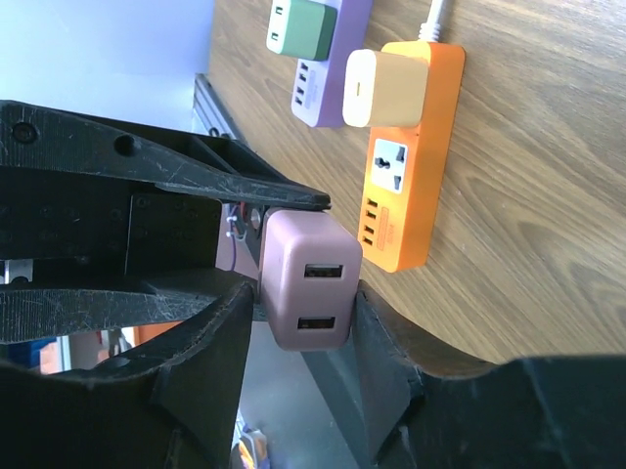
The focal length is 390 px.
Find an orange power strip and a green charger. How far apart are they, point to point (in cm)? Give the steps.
Orange power strip: at (401, 197), depth ≈ 26.9 cm
Green charger: at (300, 29), depth ≈ 29.3 cm
Offset in the image plane ≈ 14.9 cm
Depth offset = 29.3 - 26.9 = 2.4 cm
Straight-line distance = √(offset in the image plane² + depth offset²) = √(14.9² + 2.4²) = 15.1 cm
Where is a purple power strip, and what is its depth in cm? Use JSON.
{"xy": [320, 80], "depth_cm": 33.3}
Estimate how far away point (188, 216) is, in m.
0.199
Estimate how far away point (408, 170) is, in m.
0.260
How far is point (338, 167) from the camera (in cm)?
38.2
